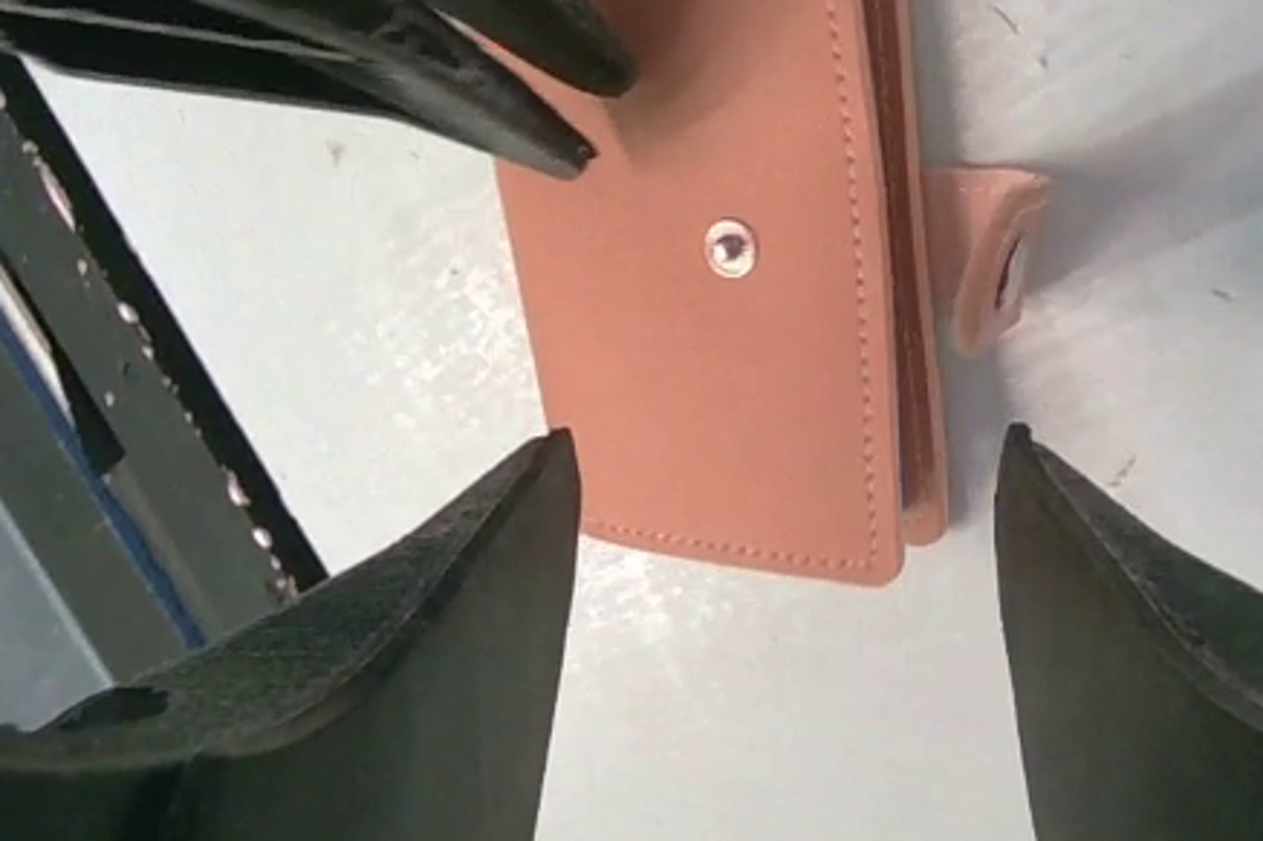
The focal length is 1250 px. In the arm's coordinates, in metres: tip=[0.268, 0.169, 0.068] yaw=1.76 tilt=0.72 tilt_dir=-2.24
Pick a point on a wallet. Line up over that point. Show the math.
Wallet: pixel (755, 255)
Going straight down, the gripper lands at: (938, 335)
Offset right in the image ≈ -0.027 m
Offset up in the image ≈ 0.010 m
Image right, in the arm's axes = (cos(yaw), sin(yaw)) = (cos(1.76), sin(1.76)) = (-0.188, 0.982)
Image up, in the arm's axes = (-sin(yaw), cos(yaw)) = (-0.982, -0.188)
Move = offset right · image right + offset up · image up = -0.027 · (-0.188, 0.982) + 0.010 · (-0.982, -0.188) = (-0.005, -0.028) m
New position = tip + move = (0.268, 0.169) + (-0.005, -0.028) = (0.263, 0.141) m
Distance to move = √((-0.005)² + (-0.028)²) = 0.028 m
Already lined up (within 0.02 m)? 0.028 ≥ 0.02, so no
